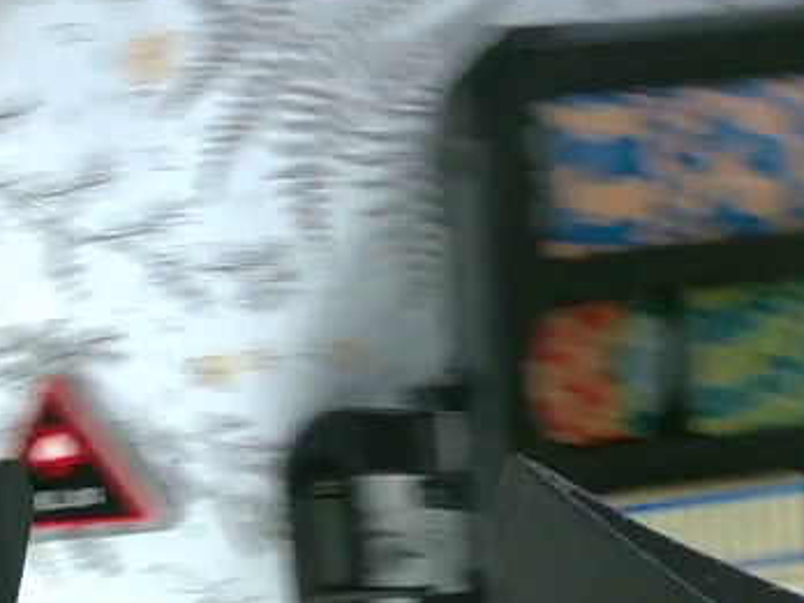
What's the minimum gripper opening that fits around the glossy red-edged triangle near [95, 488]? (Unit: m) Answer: 0.035 m
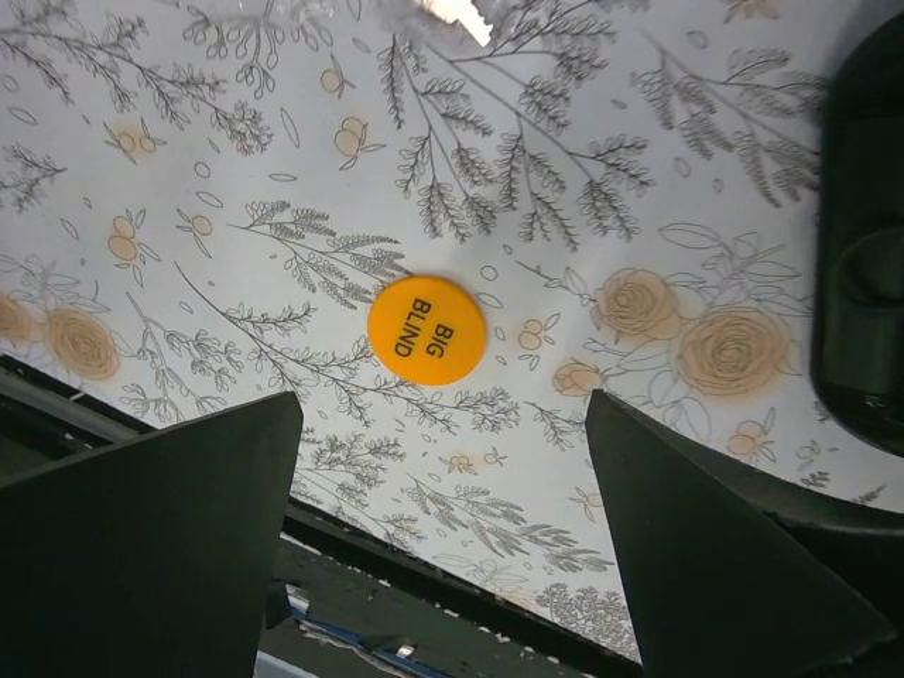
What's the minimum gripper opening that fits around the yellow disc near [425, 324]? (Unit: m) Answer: 0.048 m
